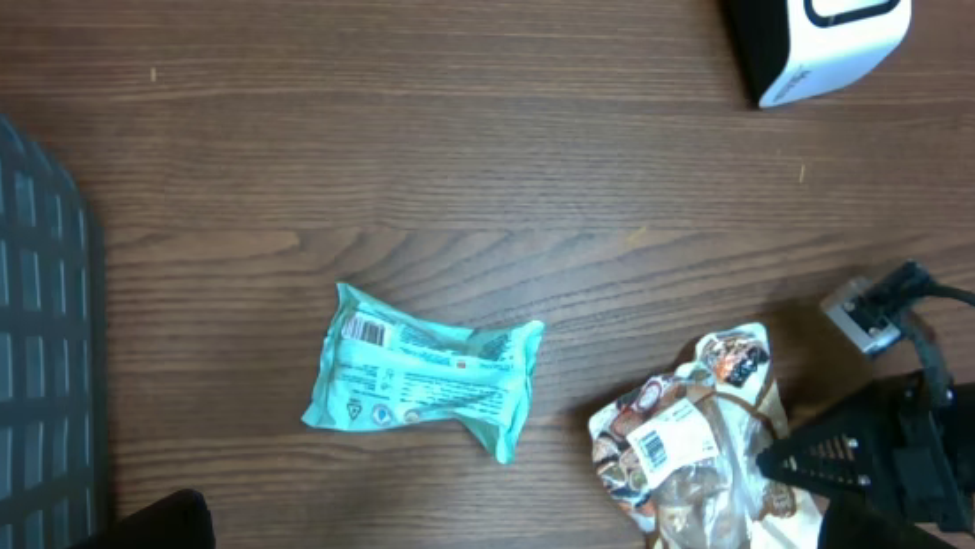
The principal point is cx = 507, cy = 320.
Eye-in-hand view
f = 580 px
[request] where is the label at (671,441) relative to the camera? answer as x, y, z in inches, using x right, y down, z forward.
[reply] (3.9, 2.9, 13.8)
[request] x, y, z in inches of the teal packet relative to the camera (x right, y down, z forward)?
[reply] (-2.1, 1.1, 12.8)
